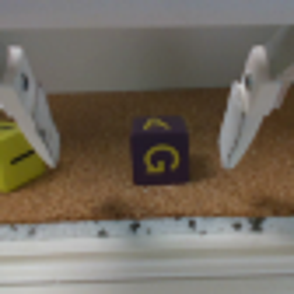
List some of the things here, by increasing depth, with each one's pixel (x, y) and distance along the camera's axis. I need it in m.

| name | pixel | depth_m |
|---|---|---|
| purple letter cube | [159, 145] | 0.221 |
| yellow cube | [19, 162] | 0.232 |

